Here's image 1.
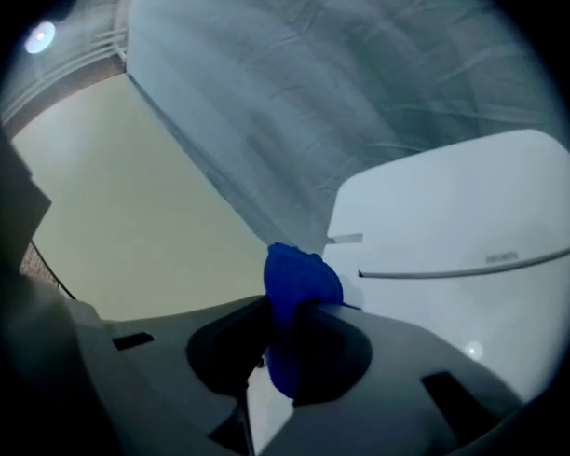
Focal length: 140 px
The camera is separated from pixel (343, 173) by 34.2 cm.
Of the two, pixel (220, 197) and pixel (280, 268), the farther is pixel (220, 197).
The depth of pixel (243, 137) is 40.2 cm.
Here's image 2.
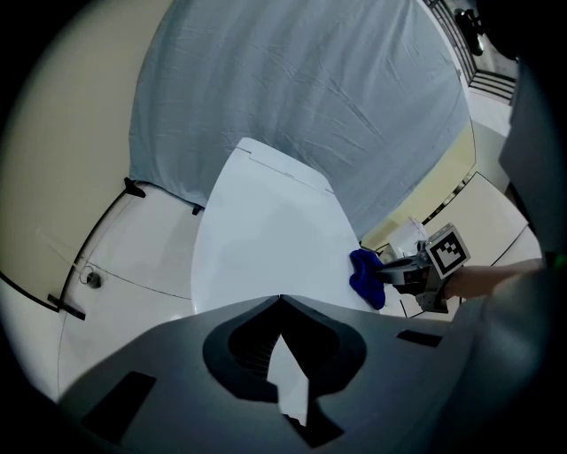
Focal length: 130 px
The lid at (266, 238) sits 20.5 cm from the camera.
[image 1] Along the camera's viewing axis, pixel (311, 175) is 39.6 cm out.
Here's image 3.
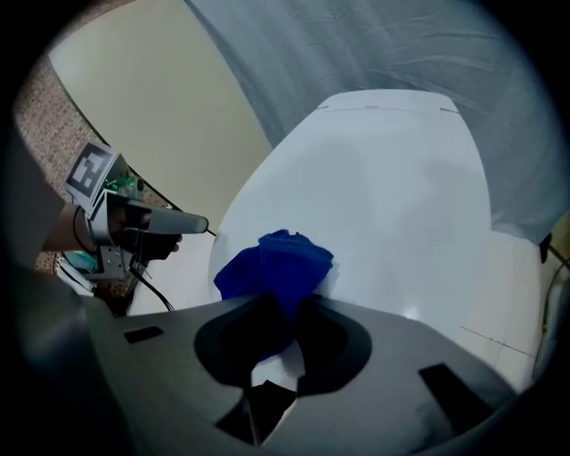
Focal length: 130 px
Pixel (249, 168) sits 91.6 cm from the camera.
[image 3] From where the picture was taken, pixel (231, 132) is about 73.3 cm away.
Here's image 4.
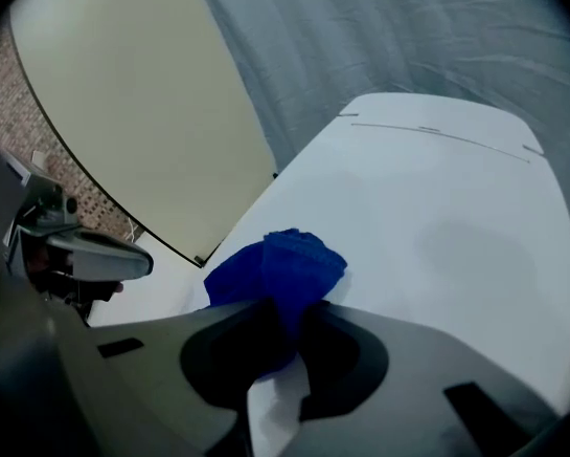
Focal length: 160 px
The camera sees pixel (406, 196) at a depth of 13.0 cm.
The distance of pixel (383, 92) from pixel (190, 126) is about 76.5 cm.
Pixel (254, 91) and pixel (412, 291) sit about 97.7 cm from each other.
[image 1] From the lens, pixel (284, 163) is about 41.1 cm away.
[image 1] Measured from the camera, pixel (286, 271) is 10.4 cm away.
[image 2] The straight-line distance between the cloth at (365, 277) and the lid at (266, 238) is 21.7 cm.
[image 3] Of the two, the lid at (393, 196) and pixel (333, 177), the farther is pixel (333, 177).
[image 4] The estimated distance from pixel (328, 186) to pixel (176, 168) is 72.4 cm.
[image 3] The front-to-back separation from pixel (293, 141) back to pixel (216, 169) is 47.6 cm.
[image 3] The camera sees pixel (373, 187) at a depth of 13.2 cm.
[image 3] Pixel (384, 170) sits 13.7 cm from the camera.
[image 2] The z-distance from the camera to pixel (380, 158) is 63.8 cm.
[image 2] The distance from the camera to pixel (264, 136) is 53.8 cm.
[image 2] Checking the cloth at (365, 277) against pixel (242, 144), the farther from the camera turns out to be pixel (242, 144).
